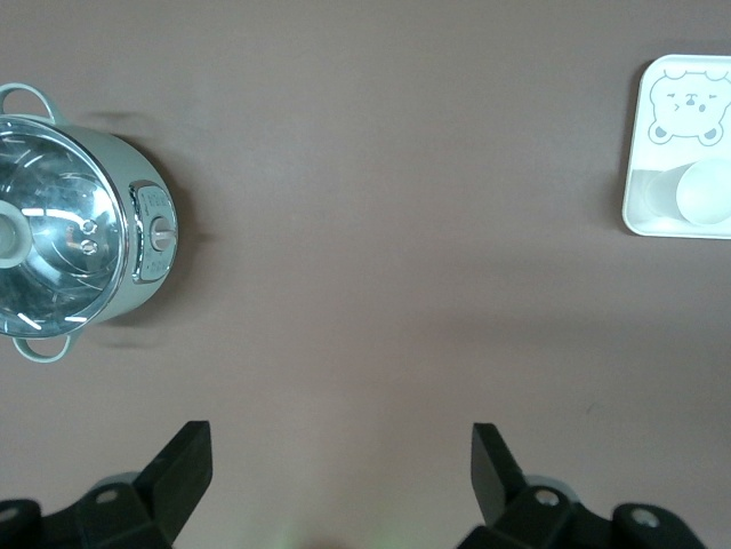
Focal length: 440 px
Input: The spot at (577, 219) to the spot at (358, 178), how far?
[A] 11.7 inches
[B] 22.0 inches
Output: [A]
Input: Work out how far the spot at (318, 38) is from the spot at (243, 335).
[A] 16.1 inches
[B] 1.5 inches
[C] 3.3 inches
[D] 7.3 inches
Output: [A]
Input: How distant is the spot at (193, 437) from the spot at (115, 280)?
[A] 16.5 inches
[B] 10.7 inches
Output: [A]
